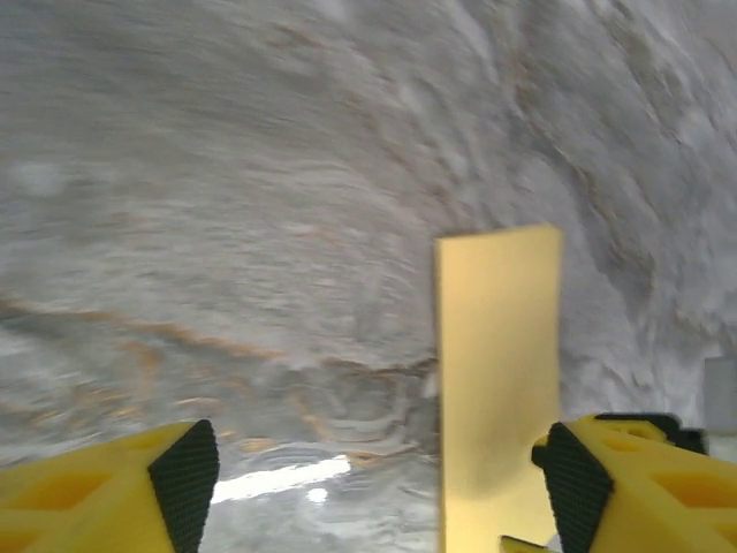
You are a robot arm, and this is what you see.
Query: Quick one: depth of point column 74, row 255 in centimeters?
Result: 13.4
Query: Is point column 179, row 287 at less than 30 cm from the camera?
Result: yes
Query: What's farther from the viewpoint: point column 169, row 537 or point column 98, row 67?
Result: point column 98, row 67
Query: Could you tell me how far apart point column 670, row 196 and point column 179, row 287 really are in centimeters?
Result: 34.0
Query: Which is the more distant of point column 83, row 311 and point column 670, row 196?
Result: point column 670, row 196
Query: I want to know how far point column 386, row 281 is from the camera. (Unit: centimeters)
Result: 19.8
